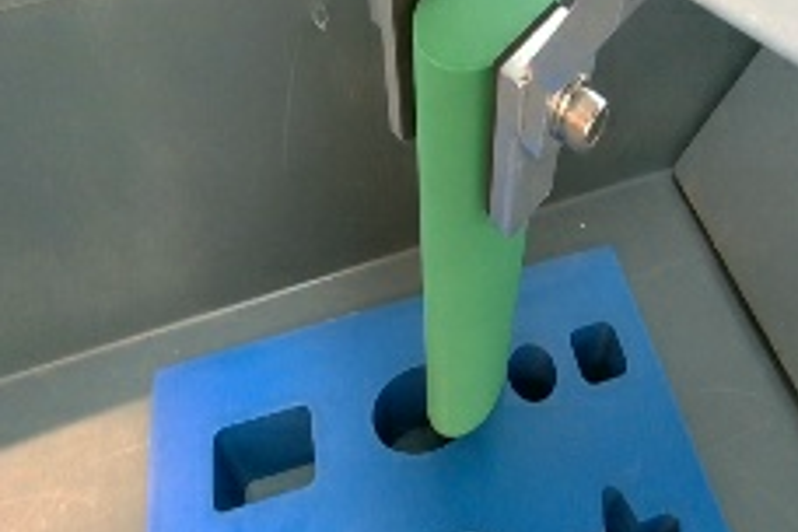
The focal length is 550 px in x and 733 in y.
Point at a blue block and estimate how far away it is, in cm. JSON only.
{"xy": [589, 453], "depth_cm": 23.7}
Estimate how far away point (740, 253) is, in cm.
33.1
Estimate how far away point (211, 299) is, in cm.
32.6
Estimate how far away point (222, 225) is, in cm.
30.7
